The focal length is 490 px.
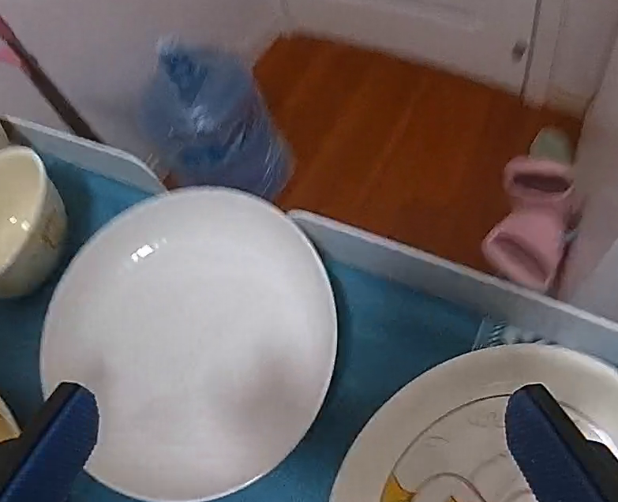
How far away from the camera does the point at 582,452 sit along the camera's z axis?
76 mm

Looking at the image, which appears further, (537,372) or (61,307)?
(61,307)

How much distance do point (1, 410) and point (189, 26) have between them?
1.13 metres

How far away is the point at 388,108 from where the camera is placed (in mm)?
1267

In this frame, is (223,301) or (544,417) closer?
(544,417)

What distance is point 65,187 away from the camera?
34.6 cm

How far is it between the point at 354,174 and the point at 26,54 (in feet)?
2.70

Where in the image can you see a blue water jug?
(211,124)

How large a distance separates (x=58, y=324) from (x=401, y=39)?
1282 mm

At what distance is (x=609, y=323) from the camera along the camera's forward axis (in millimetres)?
201

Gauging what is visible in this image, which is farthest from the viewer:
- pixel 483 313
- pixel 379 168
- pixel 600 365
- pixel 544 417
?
pixel 379 168

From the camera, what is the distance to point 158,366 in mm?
270

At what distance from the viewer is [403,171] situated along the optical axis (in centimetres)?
116.9

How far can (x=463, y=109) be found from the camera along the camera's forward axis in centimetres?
121.9

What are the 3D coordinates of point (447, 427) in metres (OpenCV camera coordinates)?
(0.068, 0.086, 0.219)

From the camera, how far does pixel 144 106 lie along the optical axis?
95.8cm

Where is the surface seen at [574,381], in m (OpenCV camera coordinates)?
(0.131, 0.064, 0.207)

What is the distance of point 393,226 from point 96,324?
903 millimetres
